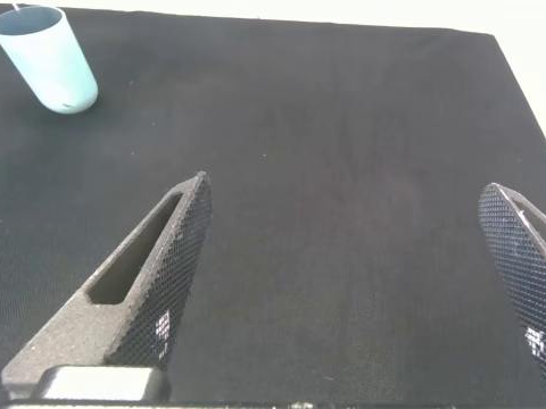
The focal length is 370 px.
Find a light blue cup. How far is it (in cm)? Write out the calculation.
Position in the image: (34, 24)
Edges: (23, 75), (75, 39)
Size in the image = sqrt((75 - 23)^2 + (75 - 39)^2) = 63 px
Physical size ≈ 7.2 cm
Distance from the camera = focal length * physical size / size in the image = 370 * 7.2 / 63 = 42.3 cm
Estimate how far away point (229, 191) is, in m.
0.38
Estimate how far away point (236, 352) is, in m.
0.28
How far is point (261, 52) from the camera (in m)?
0.56
